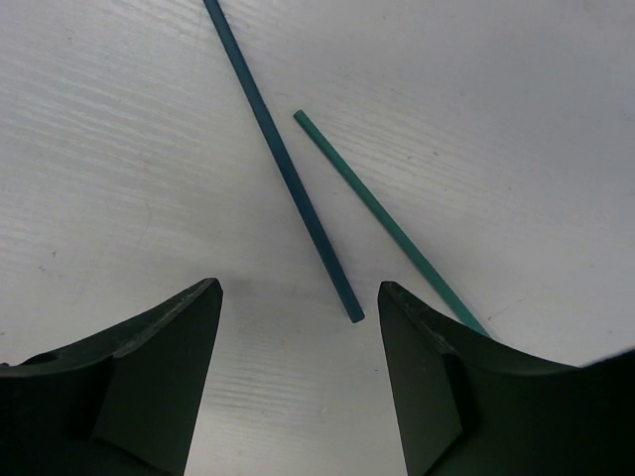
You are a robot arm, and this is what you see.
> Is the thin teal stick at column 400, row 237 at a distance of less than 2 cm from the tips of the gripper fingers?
No.
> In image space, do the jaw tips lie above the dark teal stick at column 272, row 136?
No.
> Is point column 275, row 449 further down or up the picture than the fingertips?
Down.
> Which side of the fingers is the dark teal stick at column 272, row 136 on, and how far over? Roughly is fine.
Left by 1 cm.
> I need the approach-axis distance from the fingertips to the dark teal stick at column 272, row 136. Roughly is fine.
Approx. 5 cm.
